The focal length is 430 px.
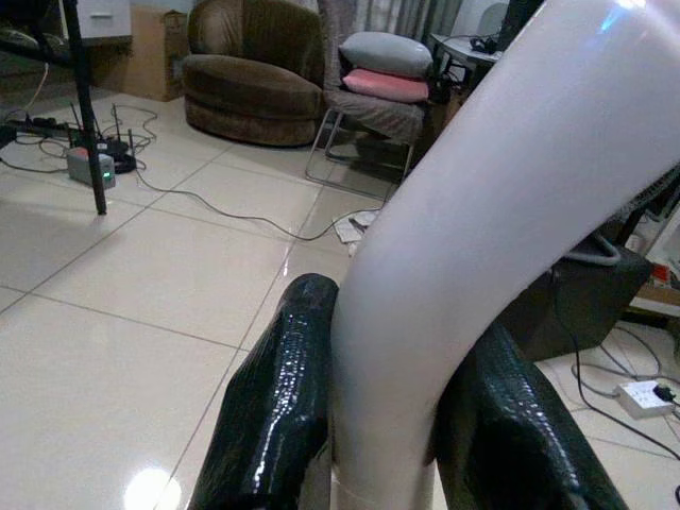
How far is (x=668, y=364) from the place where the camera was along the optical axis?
1141mm

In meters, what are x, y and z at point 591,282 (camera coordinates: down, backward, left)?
(0.070, -0.958, -0.564)

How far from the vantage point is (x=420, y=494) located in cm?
7.8

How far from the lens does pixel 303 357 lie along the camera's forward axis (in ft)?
0.21

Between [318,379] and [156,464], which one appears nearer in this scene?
[318,379]

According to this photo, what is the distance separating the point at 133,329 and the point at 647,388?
1.18 meters

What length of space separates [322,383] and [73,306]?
107.9 centimetres

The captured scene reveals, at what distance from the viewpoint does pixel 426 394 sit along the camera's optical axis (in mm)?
65

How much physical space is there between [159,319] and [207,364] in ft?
0.58

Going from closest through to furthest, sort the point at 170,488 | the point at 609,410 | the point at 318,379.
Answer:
the point at 318,379, the point at 170,488, the point at 609,410

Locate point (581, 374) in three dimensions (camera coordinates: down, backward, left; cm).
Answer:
(30.5, -105.4, -59.7)

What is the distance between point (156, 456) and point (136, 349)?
24.8cm

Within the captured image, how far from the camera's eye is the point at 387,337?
0.212 ft

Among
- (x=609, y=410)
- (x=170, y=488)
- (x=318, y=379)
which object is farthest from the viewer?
(x=609, y=410)

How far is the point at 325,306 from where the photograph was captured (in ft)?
0.25

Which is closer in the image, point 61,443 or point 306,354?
point 306,354

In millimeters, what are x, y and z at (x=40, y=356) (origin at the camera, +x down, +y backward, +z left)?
(207, -841, 585)

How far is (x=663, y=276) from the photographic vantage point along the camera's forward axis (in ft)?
4.10

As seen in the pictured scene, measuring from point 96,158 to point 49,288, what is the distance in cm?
42.4

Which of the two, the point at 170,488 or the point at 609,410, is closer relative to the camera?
the point at 170,488

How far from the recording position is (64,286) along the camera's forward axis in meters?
1.01

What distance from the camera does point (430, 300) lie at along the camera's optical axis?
60 mm

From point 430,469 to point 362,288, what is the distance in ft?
0.12
